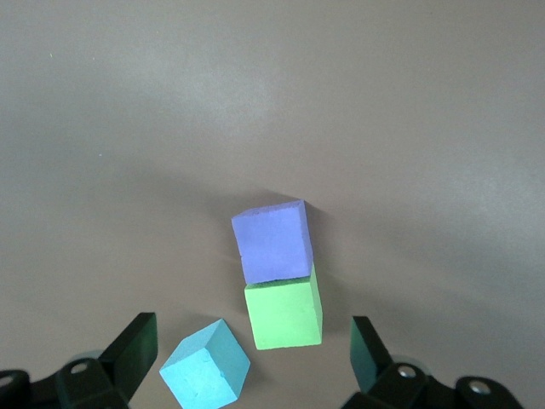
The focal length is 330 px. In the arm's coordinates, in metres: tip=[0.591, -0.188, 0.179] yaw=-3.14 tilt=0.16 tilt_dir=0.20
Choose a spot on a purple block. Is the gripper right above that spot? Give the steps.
Purple block: at (271, 233)
Where the gripper would land: (285, 262)
Error right in the image ≈ -0.012 m
Error up in the image ≈ 0.025 m
Image right, in the arm's axes = (cos(yaw), sin(yaw)) = (cos(-3.14), sin(-3.14)) = (-1.000, -0.002)
Image up, in the arm's axes = (-sin(yaw), cos(yaw)) = (0.002, -1.000)
Move = error right × image right + error up × image up = -0.012 × (-1.000, -0.002) + 0.025 × (0.002, -1.000) = (0.012, -0.025) m
Goal = tip + move = (0.591, -0.188) + (0.012, -0.025) = (0.603, -0.213) m
Length of the move = √(0.012² + (-0.025)²) = 0.028 m
Lined up (within 0.02 m)? 0.028 ≥ 0.02, so no
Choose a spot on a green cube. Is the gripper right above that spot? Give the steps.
Green cube: at (284, 307)
Where the gripper would land: (285, 262)
Error right in the image ≈ -0.001 m
Error up in the image ≈ -0.041 m
Image right, in the arm's axes = (cos(yaw), sin(yaw)) = (cos(-3.14), sin(-3.14)) = (-1.000, -0.002)
Image up, in the arm's axes = (-sin(yaw), cos(yaw)) = (0.002, -1.000)
Move = error right × image right + error up × image up = -0.001 × (-1.000, -0.002) + (-0.041) × (0.002, -1.000) = (0.001, 0.041) m
Goal = tip + move = (0.591, -0.188) + (0.001, 0.041) = (0.592, -0.147) m
Length of the move = √(0.001² + 0.041²) = 0.041 m
Lined up (within 0.02 m)? 0.041 ≥ 0.02, so no
